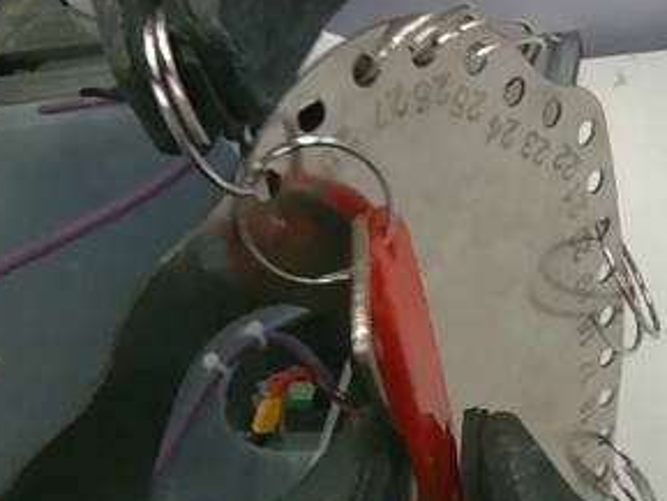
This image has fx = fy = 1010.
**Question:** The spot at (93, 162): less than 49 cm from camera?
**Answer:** No

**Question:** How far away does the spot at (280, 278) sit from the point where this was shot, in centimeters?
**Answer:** It's about 11.7 cm away.

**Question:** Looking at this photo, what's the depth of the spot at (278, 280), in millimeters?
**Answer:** I'd say 117 mm.

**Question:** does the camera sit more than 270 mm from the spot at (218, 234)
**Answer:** No

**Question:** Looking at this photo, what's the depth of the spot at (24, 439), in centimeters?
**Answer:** 52.4 cm.

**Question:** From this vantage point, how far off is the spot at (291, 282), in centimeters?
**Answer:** The depth is 11.8 cm.

